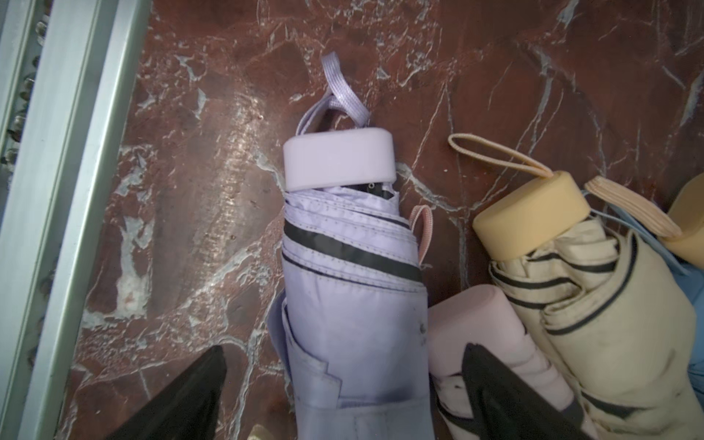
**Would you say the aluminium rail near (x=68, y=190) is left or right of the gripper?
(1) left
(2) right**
1

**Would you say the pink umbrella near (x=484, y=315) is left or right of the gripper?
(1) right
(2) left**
1

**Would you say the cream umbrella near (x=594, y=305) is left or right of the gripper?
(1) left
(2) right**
2

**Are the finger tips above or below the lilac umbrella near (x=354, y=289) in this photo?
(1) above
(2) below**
2

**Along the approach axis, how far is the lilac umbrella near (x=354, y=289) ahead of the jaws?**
1.2 cm

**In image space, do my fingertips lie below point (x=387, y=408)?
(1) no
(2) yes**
1

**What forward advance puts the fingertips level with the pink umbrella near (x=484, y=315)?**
2.2 cm

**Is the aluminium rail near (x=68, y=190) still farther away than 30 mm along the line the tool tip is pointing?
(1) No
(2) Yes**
2

